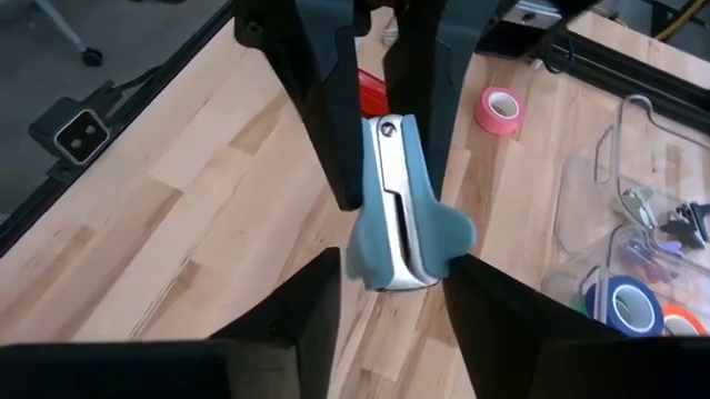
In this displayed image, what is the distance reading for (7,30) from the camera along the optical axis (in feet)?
4.612

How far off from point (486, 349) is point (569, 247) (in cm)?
40.3

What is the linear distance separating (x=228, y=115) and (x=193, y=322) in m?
0.227

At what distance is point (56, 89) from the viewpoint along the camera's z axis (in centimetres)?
133.5

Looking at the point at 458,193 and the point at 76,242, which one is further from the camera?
the point at 458,193

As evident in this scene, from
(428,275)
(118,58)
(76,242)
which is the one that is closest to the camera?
(428,275)

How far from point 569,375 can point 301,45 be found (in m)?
0.105

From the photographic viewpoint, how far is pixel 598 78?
540 millimetres

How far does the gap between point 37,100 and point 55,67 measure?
0.161 metres

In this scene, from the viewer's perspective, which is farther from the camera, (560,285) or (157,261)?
(560,285)

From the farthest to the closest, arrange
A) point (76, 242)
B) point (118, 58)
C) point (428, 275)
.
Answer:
point (118, 58)
point (76, 242)
point (428, 275)

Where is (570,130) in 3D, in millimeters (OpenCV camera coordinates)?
(300, -96, 497)

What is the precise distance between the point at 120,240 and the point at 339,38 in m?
0.327

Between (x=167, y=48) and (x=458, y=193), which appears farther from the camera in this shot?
(x=167, y=48)

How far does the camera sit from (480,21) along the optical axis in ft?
0.391

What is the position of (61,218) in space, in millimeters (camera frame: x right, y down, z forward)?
(-274, 18, 339)

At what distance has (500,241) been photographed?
403mm

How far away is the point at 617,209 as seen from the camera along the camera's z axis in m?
0.448

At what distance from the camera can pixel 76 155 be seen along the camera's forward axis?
1.127ft

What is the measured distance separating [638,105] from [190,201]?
0.643m

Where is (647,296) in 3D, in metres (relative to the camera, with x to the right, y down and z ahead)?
(0.281, 0.093, 0.341)

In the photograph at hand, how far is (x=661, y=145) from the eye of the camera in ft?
1.685

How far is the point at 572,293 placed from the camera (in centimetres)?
38.9
